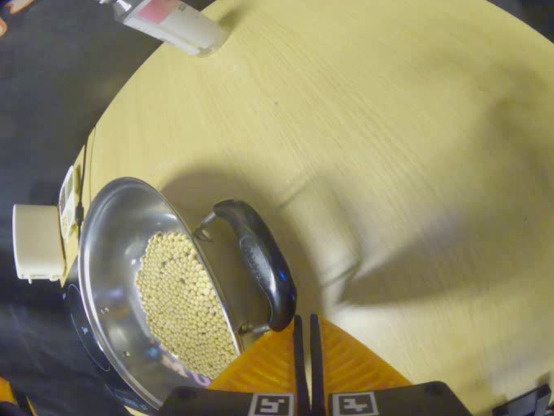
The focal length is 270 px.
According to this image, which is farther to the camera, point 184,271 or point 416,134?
point 184,271

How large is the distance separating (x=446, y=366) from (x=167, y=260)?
28.4 cm

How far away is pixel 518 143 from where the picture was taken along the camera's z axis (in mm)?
117

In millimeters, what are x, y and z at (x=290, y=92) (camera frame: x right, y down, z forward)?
(11, -117, 215)

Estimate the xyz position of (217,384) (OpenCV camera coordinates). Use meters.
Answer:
(-0.024, 0.074, 0.076)

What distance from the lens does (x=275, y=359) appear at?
9.5cm

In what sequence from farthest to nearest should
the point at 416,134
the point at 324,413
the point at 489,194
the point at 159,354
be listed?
the point at 159,354
the point at 416,134
the point at 489,194
the point at 324,413

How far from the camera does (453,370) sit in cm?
12.1

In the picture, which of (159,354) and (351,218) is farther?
(159,354)

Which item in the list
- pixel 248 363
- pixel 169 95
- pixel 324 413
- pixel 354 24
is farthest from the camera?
pixel 169 95

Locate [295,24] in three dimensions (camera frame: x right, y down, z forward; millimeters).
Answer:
(14, -233, 226)

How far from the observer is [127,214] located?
260 millimetres

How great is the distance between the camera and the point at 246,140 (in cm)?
23.4

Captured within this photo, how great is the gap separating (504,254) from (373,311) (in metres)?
0.102

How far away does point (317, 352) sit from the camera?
99mm

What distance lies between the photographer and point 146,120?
0.343 meters

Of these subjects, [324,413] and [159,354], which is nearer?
[324,413]

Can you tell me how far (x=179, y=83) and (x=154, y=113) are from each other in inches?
2.44

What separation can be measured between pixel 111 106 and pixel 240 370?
0.601 meters

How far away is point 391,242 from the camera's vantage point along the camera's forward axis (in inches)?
6.35

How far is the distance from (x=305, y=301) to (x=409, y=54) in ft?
0.804

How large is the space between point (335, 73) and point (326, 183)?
0.112 metres

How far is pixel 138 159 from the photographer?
33.8 centimetres
